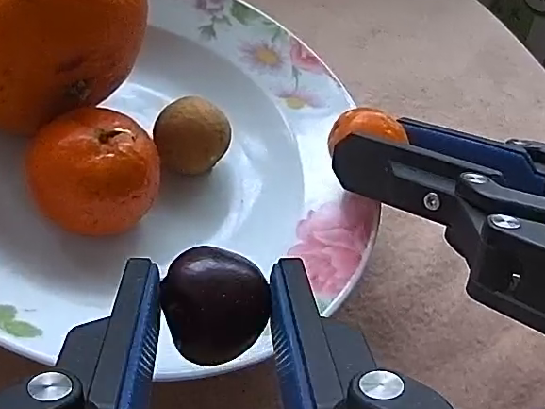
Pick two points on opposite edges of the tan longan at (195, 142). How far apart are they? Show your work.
Actual span ~ 2.8 cm
Endpoints: (180, 97), (206, 173)
Span in the image = sqrt((206 - 180)**2 + (173 - 97)**2) = 80 px
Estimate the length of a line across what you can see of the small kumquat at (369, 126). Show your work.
Actual span ~ 2.3 cm
Endpoints: (331, 130), (399, 123)
Span in the image = sqrt((399 - 331)**2 + (130 - 123)**2) = 68 px
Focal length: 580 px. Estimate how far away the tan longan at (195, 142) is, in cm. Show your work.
Depth = focal length * actual span / span in the image = 580 * 2.8 / 80 = 20.3 cm
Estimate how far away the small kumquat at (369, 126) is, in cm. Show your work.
Depth = focal length * actual span / span in the image = 580 * 2.3 / 68 = 19.6 cm
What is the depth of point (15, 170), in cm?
19.0
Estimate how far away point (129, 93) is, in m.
0.23
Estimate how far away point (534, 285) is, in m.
0.10
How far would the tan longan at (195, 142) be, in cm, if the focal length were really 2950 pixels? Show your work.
Depth = focal length * actual span / span in the image = 2950 * 2.8 / 80 = 103.2 cm
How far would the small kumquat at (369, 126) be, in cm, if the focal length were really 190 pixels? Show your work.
Depth = focal length * actual span / span in the image = 190 * 2.3 / 68 = 6.4 cm
